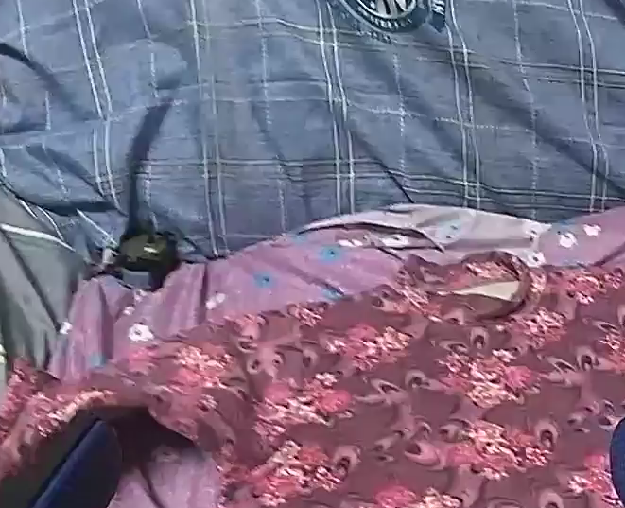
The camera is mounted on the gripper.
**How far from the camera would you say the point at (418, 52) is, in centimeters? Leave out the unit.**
60.7

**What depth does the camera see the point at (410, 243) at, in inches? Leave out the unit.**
23.9

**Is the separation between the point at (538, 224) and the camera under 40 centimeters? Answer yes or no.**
no

